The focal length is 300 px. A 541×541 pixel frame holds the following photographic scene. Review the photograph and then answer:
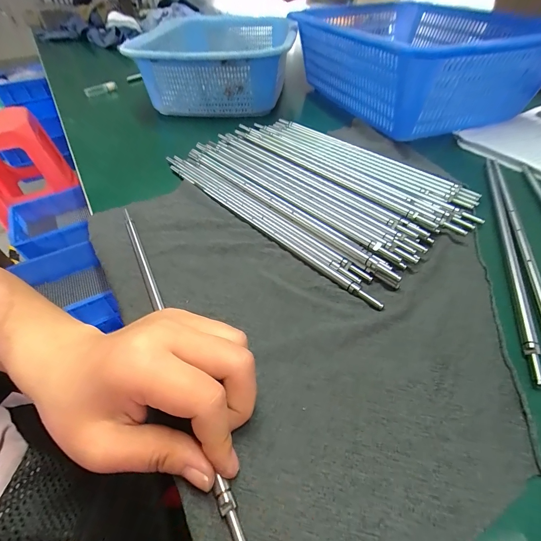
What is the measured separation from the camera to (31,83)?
4.573 ft

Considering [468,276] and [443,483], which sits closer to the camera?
[443,483]

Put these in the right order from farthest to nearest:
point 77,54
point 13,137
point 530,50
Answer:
point 13,137, point 77,54, point 530,50

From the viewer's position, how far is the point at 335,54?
1.389ft

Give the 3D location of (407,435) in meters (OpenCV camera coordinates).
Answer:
(0.071, 0.086, 0.157)

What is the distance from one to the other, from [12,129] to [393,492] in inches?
58.79

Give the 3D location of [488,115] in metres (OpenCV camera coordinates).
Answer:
(0.304, -0.216, 0.419)

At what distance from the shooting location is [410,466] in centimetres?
14.8

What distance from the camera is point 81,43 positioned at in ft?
2.58

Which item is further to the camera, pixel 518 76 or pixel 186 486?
pixel 518 76

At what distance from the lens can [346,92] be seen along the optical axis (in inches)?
17.07

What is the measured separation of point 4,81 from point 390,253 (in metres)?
1.93

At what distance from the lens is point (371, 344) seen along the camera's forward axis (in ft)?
0.64

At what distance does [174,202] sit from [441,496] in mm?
300

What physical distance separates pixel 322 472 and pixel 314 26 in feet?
1.71

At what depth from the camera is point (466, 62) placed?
310 millimetres

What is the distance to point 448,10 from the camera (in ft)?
1.41

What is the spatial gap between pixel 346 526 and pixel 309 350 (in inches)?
3.37

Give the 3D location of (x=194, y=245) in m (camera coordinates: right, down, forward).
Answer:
(-0.066, -0.022, 0.262)

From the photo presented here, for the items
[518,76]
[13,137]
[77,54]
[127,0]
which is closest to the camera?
[518,76]

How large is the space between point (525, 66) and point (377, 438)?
0.44 metres

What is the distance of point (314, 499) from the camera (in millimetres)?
140

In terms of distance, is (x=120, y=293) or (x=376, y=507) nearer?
(x=376, y=507)
